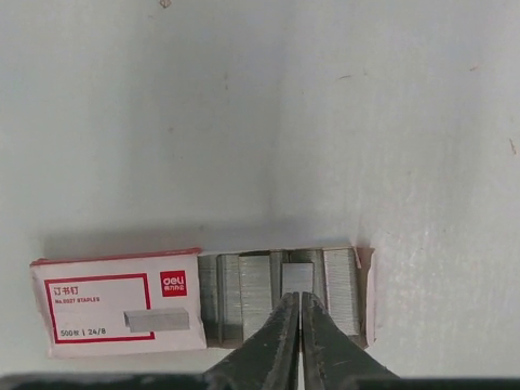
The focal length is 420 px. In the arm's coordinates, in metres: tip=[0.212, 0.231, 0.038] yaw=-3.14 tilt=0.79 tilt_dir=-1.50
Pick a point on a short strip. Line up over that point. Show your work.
Short strip: pixel (300, 277)
Going straight down, the gripper lands at: (304, 293)
Gap right in the image ≈ -0.001 m
Gap up in the image ≈ 0.007 m
Image right, in the arm's axes = (cos(yaw), sin(yaw)) = (cos(-3.14), sin(-3.14)) = (-1.000, -0.002)
Image up, in the arm's axes = (-sin(yaw), cos(yaw)) = (0.002, -1.000)
Move = gap right × image right + gap up × image up = -0.001 × (-1.000, -0.002) + 0.007 × (0.002, -1.000) = (0.001, -0.007) m
Goal = tip + move = (0.212, 0.231) + (0.001, -0.007) = (0.213, 0.224) m
Length of the move = √(0.001² + (-0.007)²) = 0.007 m
Lined up already (within 0.02 m)? 0.007 < 0.02, so yes
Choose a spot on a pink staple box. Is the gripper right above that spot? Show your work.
Pink staple box: pixel (115, 302)
Going straight down, the gripper lands at: (304, 293)
Gap right in the image ≈ -0.072 m
Gap up in the image ≈ -0.002 m
Image right, in the arm's axes = (cos(yaw), sin(yaw)) = (cos(-3.14), sin(-3.14)) = (-1.000, -0.002)
Image up, in the arm's axes = (-sin(yaw), cos(yaw)) = (0.002, -1.000)
Move = gap right × image right + gap up × image up = -0.072 × (-1.000, -0.002) + (-0.002) × (0.002, -1.000) = (0.072, 0.002) m
Goal = tip + move = (0.212, 0.231) + (0.072, 0.002) = (0.284, 0.233) m
Length of the move = √(0.072² + 0.002²) = 0.072 m
Lined up (within 0.02 m)? 0.072 ≥ 0.02, so no
